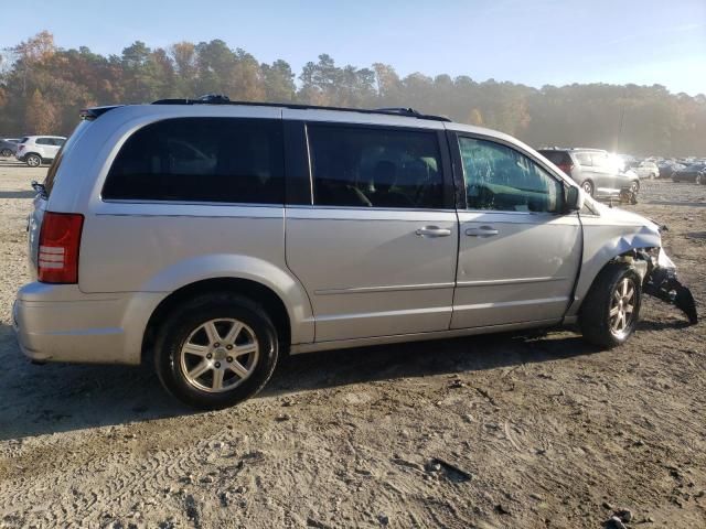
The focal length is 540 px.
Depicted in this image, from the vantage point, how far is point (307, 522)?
240 centimetres

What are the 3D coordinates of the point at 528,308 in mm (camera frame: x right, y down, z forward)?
(1422, 352, 4332)

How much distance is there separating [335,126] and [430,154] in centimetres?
75

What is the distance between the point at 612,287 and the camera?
14.9 ft

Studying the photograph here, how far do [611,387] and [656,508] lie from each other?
1424 mm

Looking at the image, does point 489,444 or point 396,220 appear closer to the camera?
point 489,444

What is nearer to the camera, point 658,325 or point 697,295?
point 658,325

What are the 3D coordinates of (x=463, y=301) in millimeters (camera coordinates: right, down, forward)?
(834, 278, 4031)

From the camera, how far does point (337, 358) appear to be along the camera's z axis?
435cm

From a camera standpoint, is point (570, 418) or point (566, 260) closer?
point (570, 418)

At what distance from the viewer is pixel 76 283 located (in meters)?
3.01

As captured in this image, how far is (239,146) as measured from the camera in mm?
3387

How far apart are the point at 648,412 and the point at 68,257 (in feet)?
12.2

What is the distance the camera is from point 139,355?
323cm

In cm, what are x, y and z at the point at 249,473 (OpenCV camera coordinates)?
(-53, 108, 277)

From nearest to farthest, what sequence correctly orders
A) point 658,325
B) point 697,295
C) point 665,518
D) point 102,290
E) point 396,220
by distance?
1. point 665,518
2. point 102,290
3. point 396,220
4. point 658,325
5. point 697,295

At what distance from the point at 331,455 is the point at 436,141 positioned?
2.33m

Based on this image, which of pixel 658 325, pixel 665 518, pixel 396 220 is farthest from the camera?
pixel 658 325

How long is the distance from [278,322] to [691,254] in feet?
27.8

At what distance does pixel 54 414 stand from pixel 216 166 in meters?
1.84

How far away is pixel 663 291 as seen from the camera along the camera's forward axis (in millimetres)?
5320

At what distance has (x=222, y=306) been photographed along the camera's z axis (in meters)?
3.28

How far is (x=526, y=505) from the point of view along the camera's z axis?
2.57 metres
